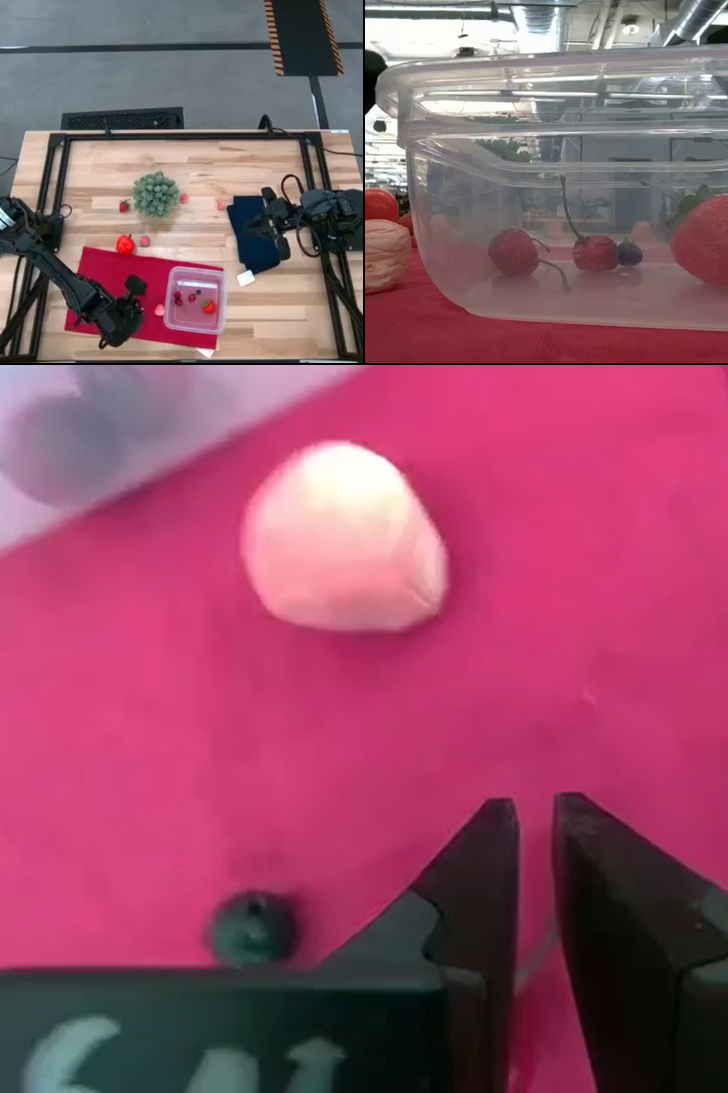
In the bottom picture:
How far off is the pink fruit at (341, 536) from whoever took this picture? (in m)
0.110
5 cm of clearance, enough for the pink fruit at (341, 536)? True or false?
True
